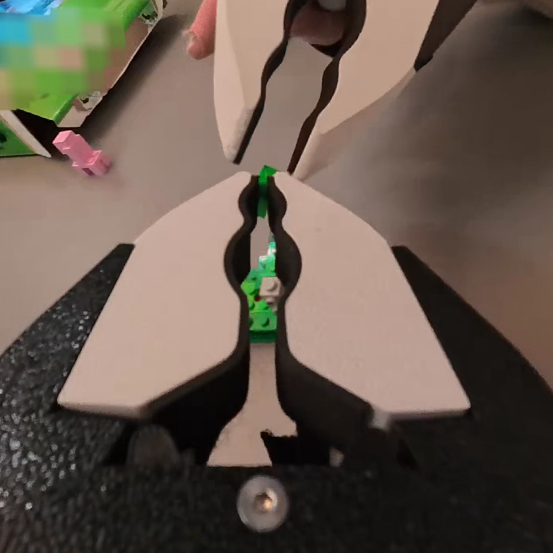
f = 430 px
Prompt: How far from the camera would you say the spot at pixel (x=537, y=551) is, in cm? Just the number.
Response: 5.3

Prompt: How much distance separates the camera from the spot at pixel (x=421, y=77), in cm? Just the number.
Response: 26.6

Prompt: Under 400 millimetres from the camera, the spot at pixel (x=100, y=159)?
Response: Yes

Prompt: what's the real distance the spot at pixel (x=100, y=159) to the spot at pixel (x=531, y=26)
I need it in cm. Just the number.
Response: 32.1

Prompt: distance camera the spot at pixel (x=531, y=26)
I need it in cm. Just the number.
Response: 25.4

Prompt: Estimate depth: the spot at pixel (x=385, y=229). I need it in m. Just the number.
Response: 0.220

